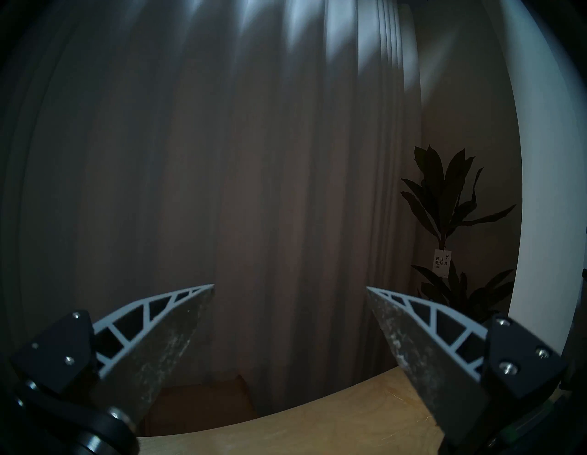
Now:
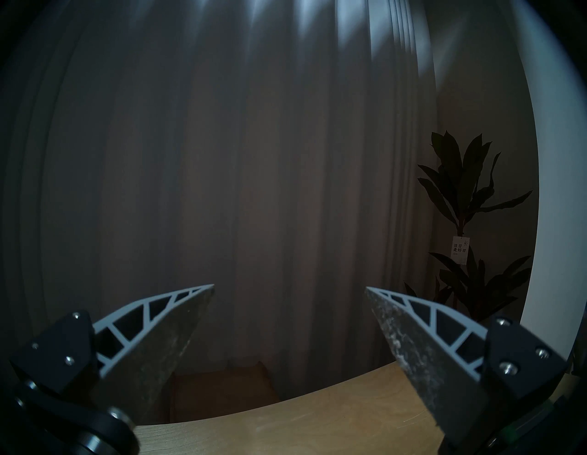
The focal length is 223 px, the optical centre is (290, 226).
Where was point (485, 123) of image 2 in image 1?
[469, 139]
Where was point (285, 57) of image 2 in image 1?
[272, 67]
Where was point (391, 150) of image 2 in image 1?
[374, 163]
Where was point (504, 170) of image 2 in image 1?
[487, 185]
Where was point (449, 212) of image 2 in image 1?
[431, 225]
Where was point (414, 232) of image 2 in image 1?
[396, 245]
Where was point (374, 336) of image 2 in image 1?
[356, 348]
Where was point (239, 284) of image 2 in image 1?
[218, 296]
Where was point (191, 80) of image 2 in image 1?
[176, 86]
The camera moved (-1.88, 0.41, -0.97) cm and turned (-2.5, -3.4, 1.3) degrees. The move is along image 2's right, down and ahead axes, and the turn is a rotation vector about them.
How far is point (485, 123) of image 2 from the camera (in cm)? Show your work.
Match in image 1: (469, 139)
Lens distortion: too large to triangulate
Estimated depth ≈ 107.7 cm
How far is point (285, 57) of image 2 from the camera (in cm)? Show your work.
Match in image 1: (272, 67)
Lens distortion: too large to triangulate
Estimated depth ≈ 87.6 cm
